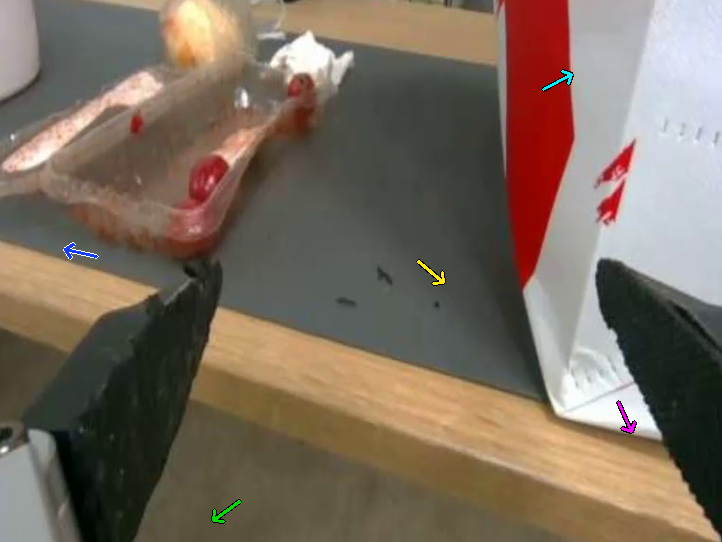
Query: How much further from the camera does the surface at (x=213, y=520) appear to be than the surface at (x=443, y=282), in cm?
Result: Depth-wise, the surface at (x=213, y=520) exceeds the surface at (x=443, y=282) by 68.4 cm.
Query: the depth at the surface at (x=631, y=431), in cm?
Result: The camera is separated from the surface at (x=631, y=431) by 19.2 cm.
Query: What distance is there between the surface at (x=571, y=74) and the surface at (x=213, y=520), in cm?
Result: In the real scene, the surface at (x=571, y=74) and the surface at (x=213, y=520) are separated by 96.8 cm, point to point.
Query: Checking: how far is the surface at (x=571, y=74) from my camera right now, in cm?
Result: In this image, the depth of the surface at (x=571, y=74) is roughly 17.0 cm.
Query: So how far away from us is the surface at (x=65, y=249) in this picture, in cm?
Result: The depth of the surface at (x=65, y=249) is 26.5 cm.
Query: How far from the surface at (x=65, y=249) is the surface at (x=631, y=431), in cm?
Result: In the real scene, the surface at (x=631, y=431) and the surface at (x=65, y=249) are separated by 29.6 cm, point to point.
